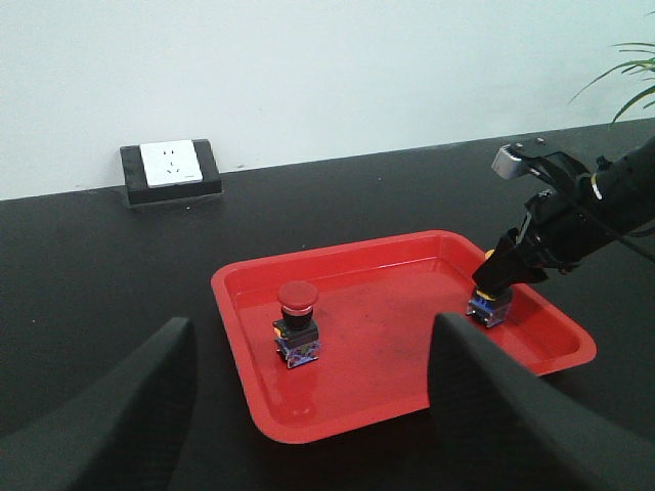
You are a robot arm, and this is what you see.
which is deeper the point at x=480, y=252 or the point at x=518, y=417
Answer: the point at x=480, y=252
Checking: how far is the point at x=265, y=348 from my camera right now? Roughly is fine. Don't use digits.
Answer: fifty centimetres
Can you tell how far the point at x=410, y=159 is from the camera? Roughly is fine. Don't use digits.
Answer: one hundred two centimetres
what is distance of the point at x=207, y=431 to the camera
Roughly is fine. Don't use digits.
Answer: forty-one centimetres
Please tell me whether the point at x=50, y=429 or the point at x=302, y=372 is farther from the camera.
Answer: the point at x=302, y=372
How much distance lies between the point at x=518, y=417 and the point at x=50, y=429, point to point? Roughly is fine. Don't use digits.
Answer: seven centimetres
